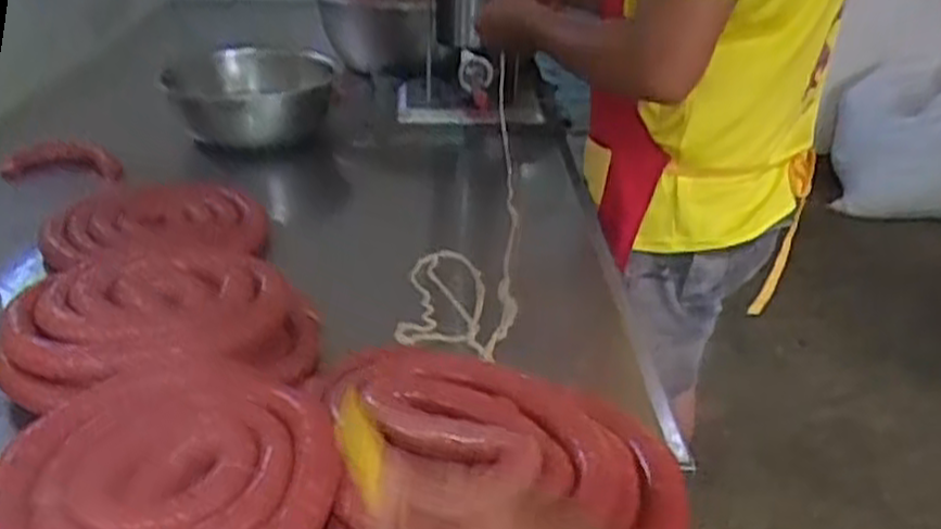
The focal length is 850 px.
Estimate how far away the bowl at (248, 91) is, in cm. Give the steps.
Edge pixels: (159, 79), (335, 79)
Actual size ~ 28.9 cm
Size in the image = 335 - 159 = 176 px
Depth = focal length * actual size / size in the image = 850 * 28.9 / 176 = 139.6 cm
